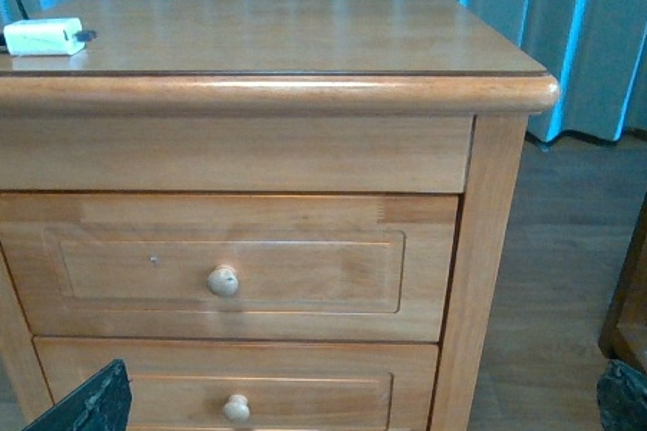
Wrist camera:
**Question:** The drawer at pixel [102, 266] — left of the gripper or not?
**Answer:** Yes.

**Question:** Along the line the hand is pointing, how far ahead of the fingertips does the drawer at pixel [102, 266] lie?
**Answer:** 12.9 inches.

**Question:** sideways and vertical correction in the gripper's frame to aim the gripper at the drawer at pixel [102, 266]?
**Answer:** 7.1 inches left / 7.2 inches down.

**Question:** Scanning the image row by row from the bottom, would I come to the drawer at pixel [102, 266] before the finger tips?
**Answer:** No.

